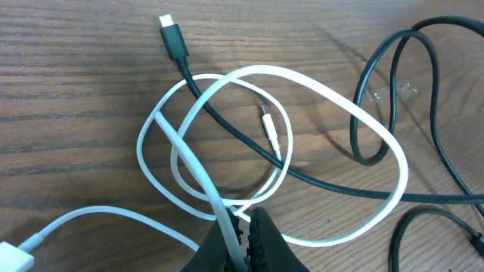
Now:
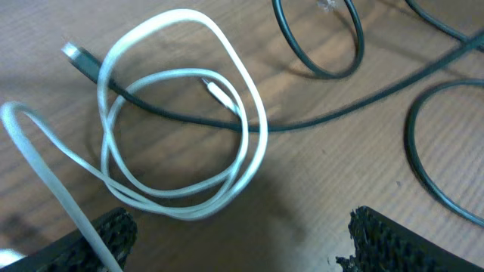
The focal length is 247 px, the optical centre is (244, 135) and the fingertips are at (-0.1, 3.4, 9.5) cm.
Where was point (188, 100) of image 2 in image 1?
[237, 117]
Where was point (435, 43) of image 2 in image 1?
[437, 172]
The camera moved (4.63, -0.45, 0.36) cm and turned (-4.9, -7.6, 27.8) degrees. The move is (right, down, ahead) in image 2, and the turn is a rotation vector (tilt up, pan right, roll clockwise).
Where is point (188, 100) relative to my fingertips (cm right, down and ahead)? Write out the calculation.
Match in image 1: (237, 117)
Lens distortion: small
With the camera's turn undone = (237, 117) rotated by (4.9, 7.6, -27.8) degrees = (256, 94)
Disparity in x = 256 − 188 = 68 px
Pixels from centre = 256 − 244 = 12 px
Depth = (focal length × move right − pixels from centre × move ahead) / disparity = (247 × 4.63 − 12 × 0.36) / 68 = (1143.61 − 4.32) / 68 = 1139.29 / 68 = 16.8 cm
Right of the camera = (x − centre x) × depth / focal length = (188 − 244) × 16.8 / 247 = -3.8 cm
Down from the camera = (y − centre y) × depth / focal length = (100 − 135) × 16.8 / 247 = -2.4 cm
From the fingertips = (right, down, depth) − fingertips = (-3.8, -2.4, 16.8) − (-0.1, 3.4, 9.5) = (-3.7, -5.8, 7.3) cm
Between the fingers? no
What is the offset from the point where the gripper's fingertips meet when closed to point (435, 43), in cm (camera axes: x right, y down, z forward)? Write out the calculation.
Match in image 1: (437, 172)
Lens distortion: small
With the camera's turn undone = (437, 172) rotated by (4.9, 7.6, -27.8) degrees = (486, 40)
Disparity in x = 486 − 435 = 51 px
Pixels from centre = 486 − 244 = 242 px
Depth = (focal length × move right − pixels from centre × move ahead) / disparity = (247 × 4.63 − 242 × 0.36) / 51 = (1143.61 − 87.12) / 51 = 1056.49 / 51 = 20.7 cm
Right of the camera ≈ 16.4 cm
Down from the camera ≈ -7.8 cm
From the fingertips = (right, down, depth) − fingertips = (16.4, -7.8, 20.7) − (-0.1, 3.4, 9.5) = (16.5, -11.2, 11.2) cm
Between the fingers? no
